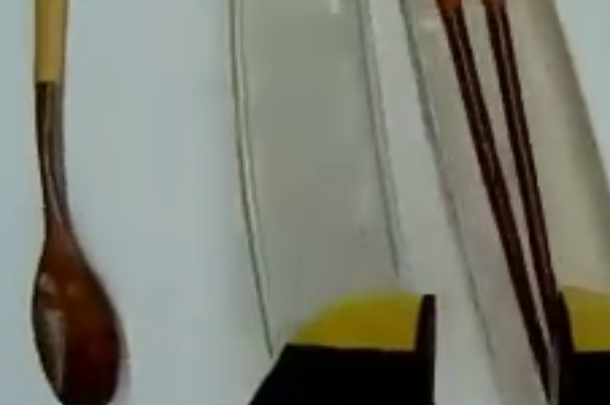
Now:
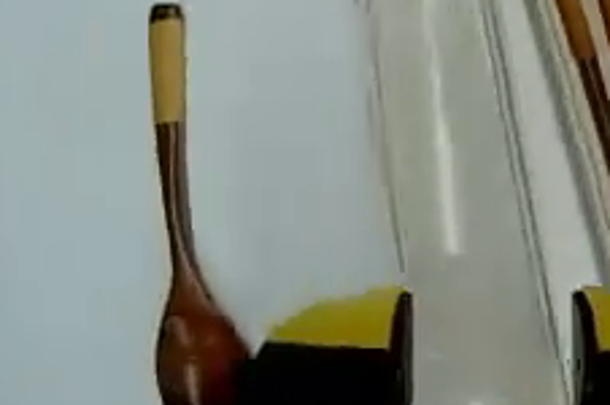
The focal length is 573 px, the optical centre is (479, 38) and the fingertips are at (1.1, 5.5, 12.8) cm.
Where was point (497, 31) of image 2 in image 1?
out of view
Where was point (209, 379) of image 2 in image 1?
[75, 329]
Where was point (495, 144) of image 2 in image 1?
[353, 98]
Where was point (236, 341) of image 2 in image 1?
[99, 291]
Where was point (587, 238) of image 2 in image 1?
[443, 195]
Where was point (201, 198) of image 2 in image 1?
[73, 152]
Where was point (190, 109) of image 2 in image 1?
[67, 68]
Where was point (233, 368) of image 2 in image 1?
[94, 320]
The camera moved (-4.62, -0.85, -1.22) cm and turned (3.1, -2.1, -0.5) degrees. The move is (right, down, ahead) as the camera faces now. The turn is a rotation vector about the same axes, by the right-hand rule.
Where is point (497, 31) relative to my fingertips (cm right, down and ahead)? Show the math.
Same point in image 1: out of view, so can't triangulate
Depth by eye ≈ 23.8 cm
Right of the camera = (x - centre x) × depth / focal length = (497 - 479) × 23.8 / 573 = 0.7 cm
Down from the camera = (y - centre y) × depth / focal length = (31 - 38) × 23.8 / 573 = -0.3 cm
Offset = (right, down, depth) - fingertips = (0.7, -0.3, 23.8) - (1.1, 5.5, 12.8) = (-0.4, -5.8, 11.0) cm
Would closing now pinch that exact spot? no
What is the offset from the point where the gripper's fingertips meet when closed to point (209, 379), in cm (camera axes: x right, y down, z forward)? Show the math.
Same point in image 1: (75, 329)
Lens distortion: too large to triangulate
Depth by eye ≈ 15.7 cm
Right of the camera ≈ -9.5 cm
Down from the camera ≈ 11.9 cm
Offset = (right, down, depth) - fingertips = (-9.5, 11.9, 15.7) - (1.1, 5.5, 12.8) = (-10.6, 6.4, 2.9) cm
Would closing now pinch that exact spot? no
